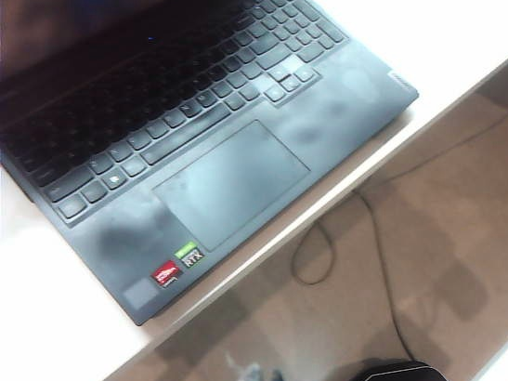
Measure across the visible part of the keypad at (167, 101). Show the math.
True size ≈ 33.7 cm
Edge pixels: (30, 178), (322, 17)
Apparent size = sqrt((322 - 30)^2 + (178 - 17)^2) = 333 px
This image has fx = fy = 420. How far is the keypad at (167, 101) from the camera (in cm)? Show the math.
Depth = focal length * true size / apparent size = 420 * 33.7 / 333 = 42.5 cm
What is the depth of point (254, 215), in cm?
36.6
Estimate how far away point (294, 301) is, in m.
1.124
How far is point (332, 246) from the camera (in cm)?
120.6
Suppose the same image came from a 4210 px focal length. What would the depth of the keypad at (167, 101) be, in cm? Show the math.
Depth = focal length * true size / apparent size = 4210 * 33.7 / 333 = 426.1 cm
